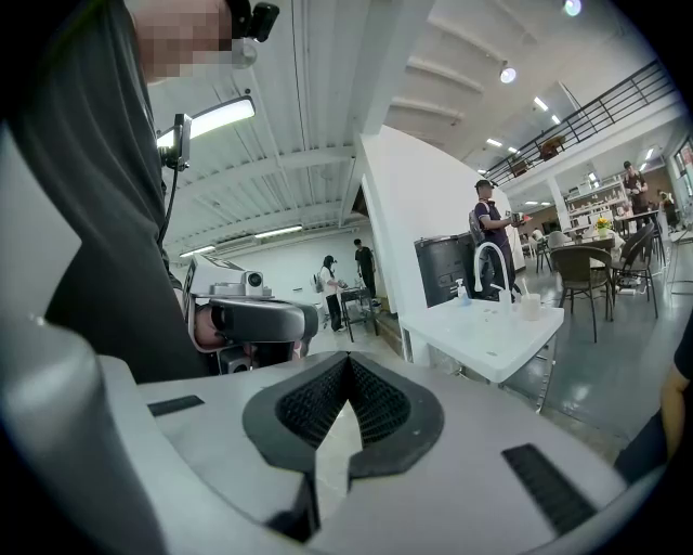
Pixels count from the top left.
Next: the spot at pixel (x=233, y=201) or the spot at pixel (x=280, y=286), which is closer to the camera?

the spot at pixel (x=233, y=201)

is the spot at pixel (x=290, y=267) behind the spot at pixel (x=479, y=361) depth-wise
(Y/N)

Y

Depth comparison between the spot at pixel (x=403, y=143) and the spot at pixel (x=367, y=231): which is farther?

the spot at pixel (x=367, y=231)

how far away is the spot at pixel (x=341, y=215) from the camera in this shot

12.8 ft

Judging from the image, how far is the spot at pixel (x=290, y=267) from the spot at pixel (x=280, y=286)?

2.0 ft

